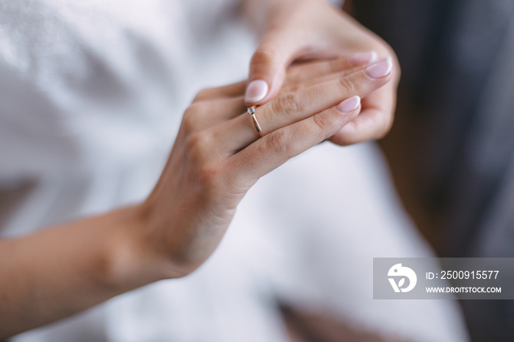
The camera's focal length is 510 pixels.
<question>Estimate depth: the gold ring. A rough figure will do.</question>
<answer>12in</answer>
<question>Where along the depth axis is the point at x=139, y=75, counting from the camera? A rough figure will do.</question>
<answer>15in</answer>
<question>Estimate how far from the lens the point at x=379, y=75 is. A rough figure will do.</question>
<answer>12in</answer>
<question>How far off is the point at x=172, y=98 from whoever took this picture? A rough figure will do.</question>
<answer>17in</answer>
